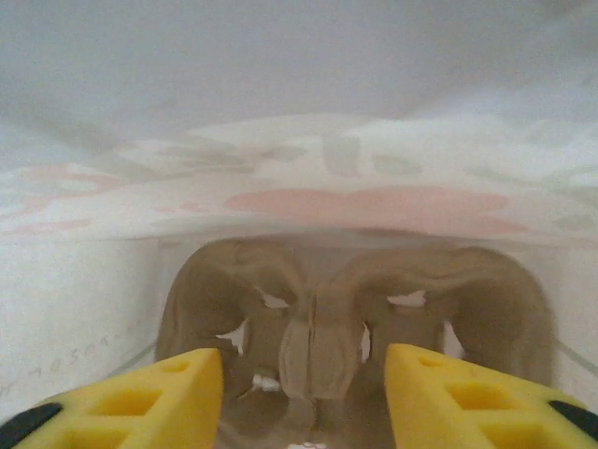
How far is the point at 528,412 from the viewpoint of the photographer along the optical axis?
0.059m

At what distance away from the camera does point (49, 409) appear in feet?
0.205

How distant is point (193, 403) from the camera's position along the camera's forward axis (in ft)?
0.236

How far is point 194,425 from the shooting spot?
0.238 feet

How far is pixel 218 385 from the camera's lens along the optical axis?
9.0 cm

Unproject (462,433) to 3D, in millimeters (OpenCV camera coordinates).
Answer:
(24, 31, 54)

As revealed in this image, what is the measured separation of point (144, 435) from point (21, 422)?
0.022 meters

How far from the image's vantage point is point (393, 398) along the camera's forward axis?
0.087 meters

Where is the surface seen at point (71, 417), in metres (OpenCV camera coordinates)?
(-0.038, 0.032, 0.060)

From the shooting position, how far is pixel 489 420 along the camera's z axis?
0.190ft

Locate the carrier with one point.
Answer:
[215, 290]

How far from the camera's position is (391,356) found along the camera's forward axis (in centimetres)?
8.8
